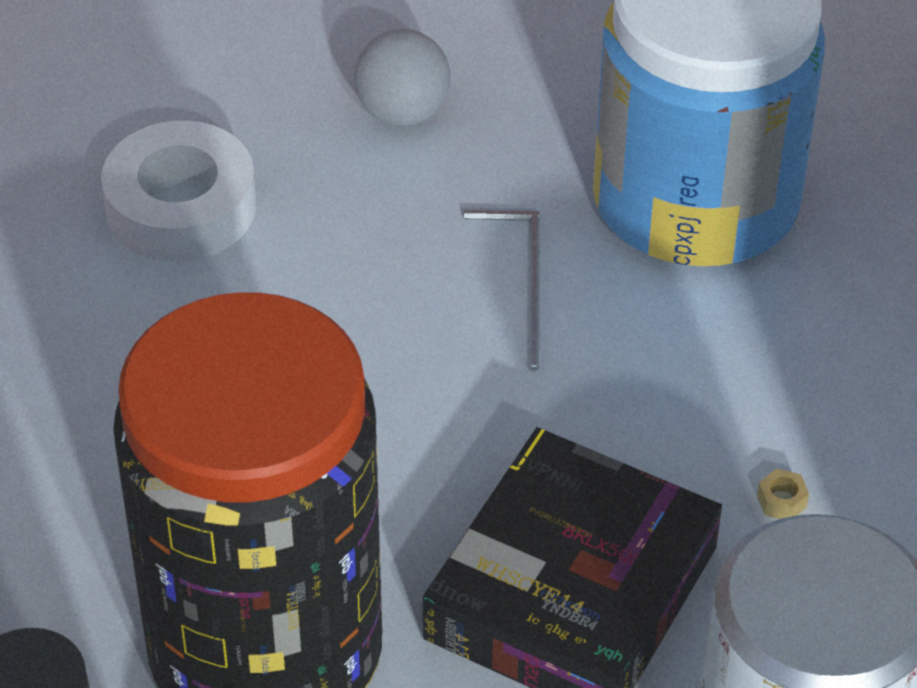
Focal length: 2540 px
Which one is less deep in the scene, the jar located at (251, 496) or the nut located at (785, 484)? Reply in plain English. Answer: That's the jar.
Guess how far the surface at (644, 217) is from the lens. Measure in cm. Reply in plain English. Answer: Maybe 99.0 cm.
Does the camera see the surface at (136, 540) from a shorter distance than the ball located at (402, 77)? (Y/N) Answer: Y.
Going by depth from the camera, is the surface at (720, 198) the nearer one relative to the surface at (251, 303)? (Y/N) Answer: N.
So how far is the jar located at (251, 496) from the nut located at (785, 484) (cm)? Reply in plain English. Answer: About 24.9 cm.
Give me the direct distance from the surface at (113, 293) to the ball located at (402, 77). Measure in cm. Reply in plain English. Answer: They're about 14.7 cm apart.
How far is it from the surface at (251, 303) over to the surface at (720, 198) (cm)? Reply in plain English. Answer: roughly 24.3 cm
